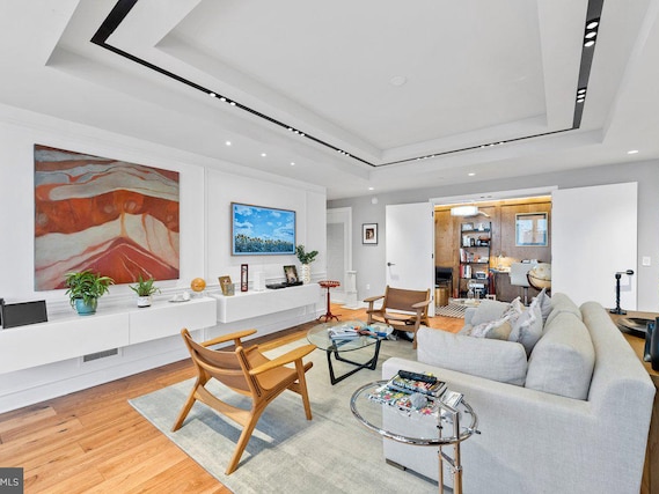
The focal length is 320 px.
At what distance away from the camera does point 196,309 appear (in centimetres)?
345

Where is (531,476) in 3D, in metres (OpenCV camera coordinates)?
(0.90, 1.03, 1.47)

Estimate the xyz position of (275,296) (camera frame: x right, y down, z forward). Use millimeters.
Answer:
(-780, 705, 4434)

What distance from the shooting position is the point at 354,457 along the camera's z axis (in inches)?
77.6

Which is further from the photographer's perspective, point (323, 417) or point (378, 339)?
point (378, 339)

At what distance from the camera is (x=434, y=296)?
6636 millimetres

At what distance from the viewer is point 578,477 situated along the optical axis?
1.39 meters

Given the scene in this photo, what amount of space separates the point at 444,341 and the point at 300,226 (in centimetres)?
383

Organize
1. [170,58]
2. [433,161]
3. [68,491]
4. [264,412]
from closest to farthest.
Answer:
1. [68,491]
2. [170,58]
3. [264,412]
4. [433,161]

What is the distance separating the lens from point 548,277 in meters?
6.16

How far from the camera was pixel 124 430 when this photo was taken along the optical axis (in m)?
2.21

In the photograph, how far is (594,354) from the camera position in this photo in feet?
5.53

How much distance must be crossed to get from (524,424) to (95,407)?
3.05m

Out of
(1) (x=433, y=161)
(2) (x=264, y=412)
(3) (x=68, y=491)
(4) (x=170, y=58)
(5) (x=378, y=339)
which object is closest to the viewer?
(3) (x=68, y=491)

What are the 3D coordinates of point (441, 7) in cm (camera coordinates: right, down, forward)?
(65, -139, 187)

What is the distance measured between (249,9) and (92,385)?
3.42m

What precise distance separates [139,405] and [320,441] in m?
1.58

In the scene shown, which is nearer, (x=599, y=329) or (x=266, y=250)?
(x=599, y=329)

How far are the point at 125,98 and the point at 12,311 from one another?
1.87 metres

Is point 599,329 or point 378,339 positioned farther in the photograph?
point 378,339

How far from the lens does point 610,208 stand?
14.3 feet

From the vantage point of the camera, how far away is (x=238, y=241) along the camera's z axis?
4.33m

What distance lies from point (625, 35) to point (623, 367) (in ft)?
6.33
